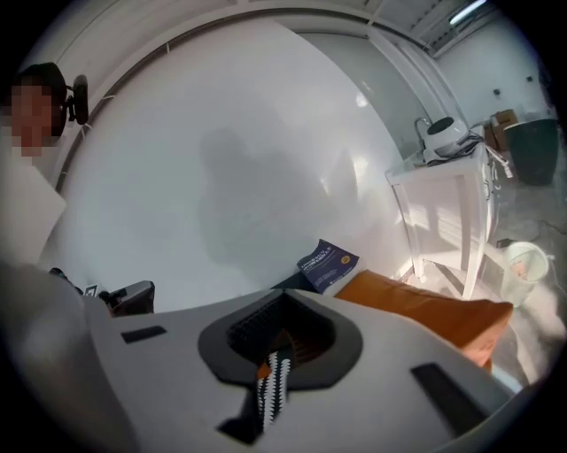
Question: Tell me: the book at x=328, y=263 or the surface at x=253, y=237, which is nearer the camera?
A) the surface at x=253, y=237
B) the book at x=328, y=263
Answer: B)

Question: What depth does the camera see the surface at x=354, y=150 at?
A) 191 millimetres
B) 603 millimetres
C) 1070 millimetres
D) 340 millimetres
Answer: B)

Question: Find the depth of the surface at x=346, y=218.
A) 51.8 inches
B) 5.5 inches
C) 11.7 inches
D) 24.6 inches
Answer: D)

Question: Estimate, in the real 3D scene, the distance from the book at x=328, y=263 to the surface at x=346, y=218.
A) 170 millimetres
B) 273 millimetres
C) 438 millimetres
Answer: B)

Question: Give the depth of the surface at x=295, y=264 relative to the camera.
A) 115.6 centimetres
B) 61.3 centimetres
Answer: B)

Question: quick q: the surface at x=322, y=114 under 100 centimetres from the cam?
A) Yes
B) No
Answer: A)

